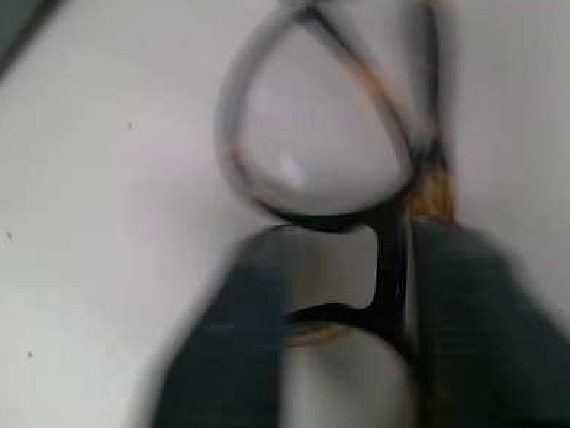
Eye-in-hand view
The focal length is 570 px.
(1) Which is closer to the camera if you compare the spot at pixel x=176, y=388 and the spot at pixel x=560, y=221? Reply in plain English.
Solution: Between the spot at pixel x=176, y=388 and the spot at pixel x=560, y=221, the lens is nearest to the spot at pixel x=176, y=388.
(2) Find the depth of the spot at pixel x=287, y=39. Use cm. Roughly is fine. Reply in plain English.
Solution: The depth of the spot at pixel x=287, y=39 is 12 cm.
(3) Guess how far the spot at pixel x=271, y=55 is from the lens. Use cm. Roughly is fine. Reply in plain English.
Solution: The camera depth at the spot at pixel x=271, y=55 is 12 cm.
